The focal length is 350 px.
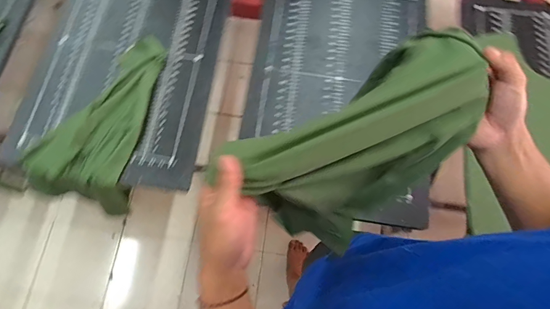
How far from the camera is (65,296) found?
1.454 m

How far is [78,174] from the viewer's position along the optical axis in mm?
691

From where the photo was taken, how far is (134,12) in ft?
2.737

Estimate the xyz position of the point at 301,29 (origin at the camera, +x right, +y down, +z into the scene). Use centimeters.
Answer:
(6.4, -30.3, 84.2)

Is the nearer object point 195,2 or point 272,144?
point 272,144

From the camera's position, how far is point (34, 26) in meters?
1.629

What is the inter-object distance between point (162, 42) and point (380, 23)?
0.530 meters

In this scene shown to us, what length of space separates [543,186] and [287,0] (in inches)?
26.96

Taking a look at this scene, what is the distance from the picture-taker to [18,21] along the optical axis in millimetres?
846

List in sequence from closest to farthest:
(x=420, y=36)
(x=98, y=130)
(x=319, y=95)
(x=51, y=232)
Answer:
(x=420, y=36) < (x=98, y=130) < (x=319, y=95) < (x=51, y=232)

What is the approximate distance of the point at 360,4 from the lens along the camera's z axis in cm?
87.0

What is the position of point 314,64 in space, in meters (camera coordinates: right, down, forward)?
(0.090, -0.208, 0.810)

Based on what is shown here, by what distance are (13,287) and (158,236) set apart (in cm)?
62.2

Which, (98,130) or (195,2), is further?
(195,2)

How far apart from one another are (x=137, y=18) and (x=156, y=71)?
170 mm

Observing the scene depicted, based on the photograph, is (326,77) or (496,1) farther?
(496,1)

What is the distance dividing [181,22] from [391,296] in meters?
0.742

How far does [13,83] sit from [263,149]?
1.807 m

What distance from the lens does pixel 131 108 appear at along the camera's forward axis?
72.2 cm

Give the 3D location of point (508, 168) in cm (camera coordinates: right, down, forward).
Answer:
(26.9, 1.7, 41.3)

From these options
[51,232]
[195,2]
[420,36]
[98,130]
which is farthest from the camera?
[51,232]

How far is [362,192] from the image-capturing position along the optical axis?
1.436 ft

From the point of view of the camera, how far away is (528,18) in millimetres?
884
